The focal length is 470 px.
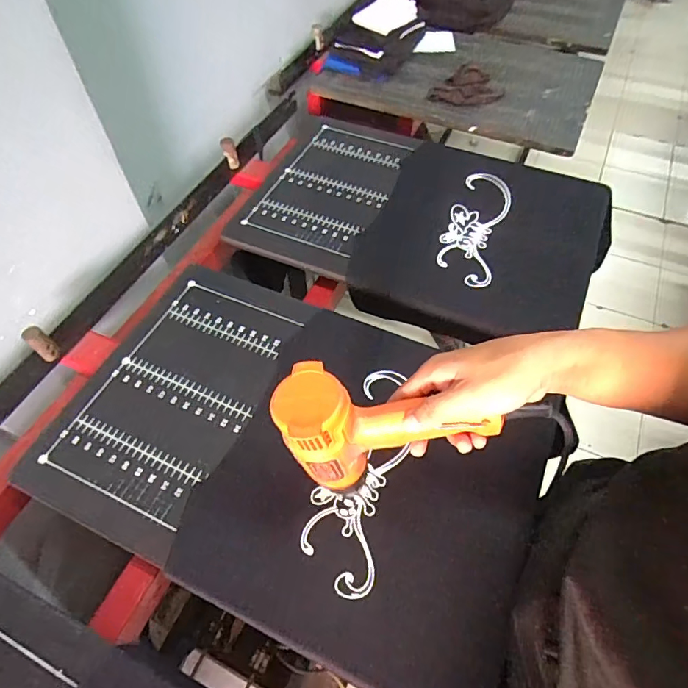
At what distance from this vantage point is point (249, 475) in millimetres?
583

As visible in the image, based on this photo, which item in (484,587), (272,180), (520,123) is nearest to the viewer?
(484,587)

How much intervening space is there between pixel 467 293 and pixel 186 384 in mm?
450

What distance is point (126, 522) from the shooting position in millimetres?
547

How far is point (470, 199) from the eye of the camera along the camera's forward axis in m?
0.87

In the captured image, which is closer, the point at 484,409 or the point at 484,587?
the point at 484,409

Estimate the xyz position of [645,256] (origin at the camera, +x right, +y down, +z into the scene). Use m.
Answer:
(1.295, -0.374, 2.023)

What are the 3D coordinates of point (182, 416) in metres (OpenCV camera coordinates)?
(-0.214, 0.096, 0.627)

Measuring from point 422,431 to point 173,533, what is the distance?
1.113 ft

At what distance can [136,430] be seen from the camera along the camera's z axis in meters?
0.62

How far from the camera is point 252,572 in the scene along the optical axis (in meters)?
0.51

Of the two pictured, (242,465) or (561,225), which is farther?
(561,225)

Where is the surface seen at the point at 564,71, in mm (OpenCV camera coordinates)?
(532, -656, 1136)

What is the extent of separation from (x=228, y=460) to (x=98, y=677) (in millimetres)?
243

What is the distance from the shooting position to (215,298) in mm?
741

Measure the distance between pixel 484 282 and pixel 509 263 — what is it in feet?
0.24

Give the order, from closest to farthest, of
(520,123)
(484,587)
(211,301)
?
(484,587) → (211,301) → (520,123)

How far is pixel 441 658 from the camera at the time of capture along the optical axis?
1.562ft

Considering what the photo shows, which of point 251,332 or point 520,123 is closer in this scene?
point 251,332

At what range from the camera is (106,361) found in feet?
2.23

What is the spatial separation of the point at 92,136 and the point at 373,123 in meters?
0.64

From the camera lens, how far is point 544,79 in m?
1.12

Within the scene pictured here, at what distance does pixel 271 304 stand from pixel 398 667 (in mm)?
496
